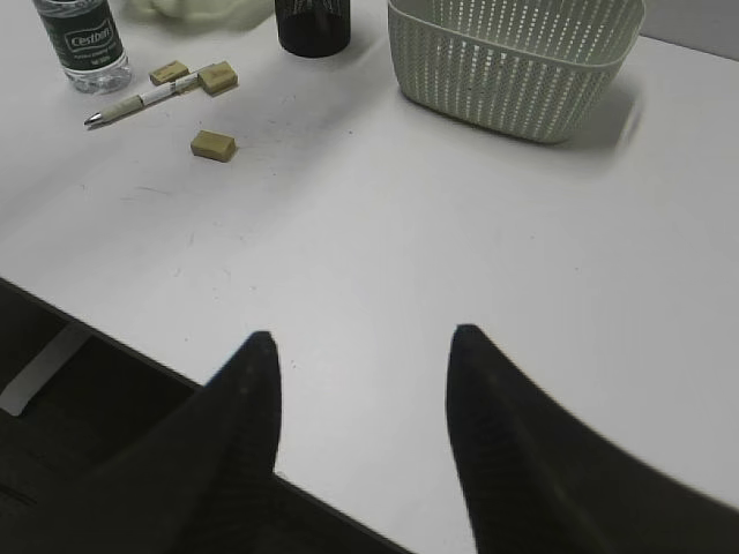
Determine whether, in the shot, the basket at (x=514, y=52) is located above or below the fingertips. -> above
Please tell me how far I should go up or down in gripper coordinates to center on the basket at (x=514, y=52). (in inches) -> 1.3 up
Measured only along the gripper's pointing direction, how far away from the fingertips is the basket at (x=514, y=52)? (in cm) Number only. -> 36.7
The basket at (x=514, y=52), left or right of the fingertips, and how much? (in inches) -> 4.8 to the right
